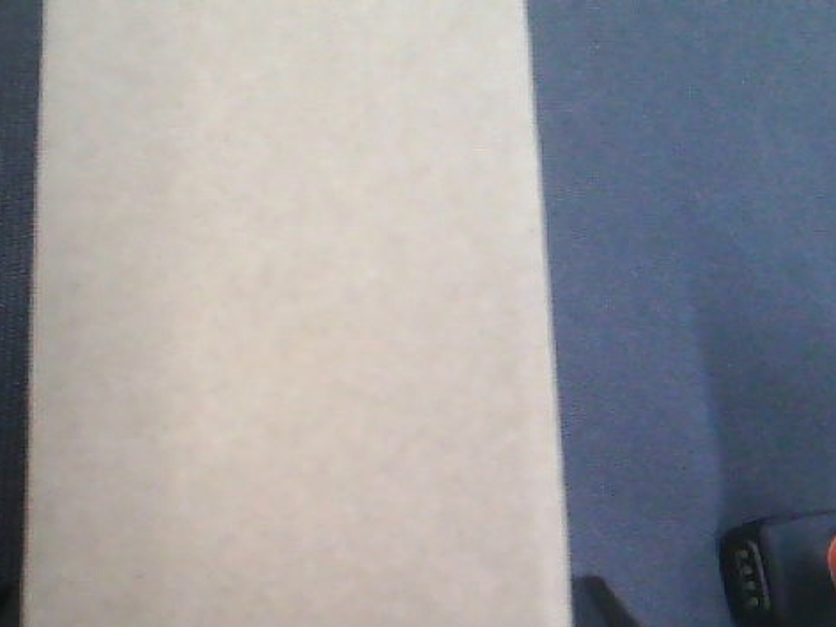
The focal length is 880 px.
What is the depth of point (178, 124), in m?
0.087
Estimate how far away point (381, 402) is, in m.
0.081
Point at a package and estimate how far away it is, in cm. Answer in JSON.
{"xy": [286, 408], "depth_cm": 8.1}
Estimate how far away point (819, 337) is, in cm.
45.1
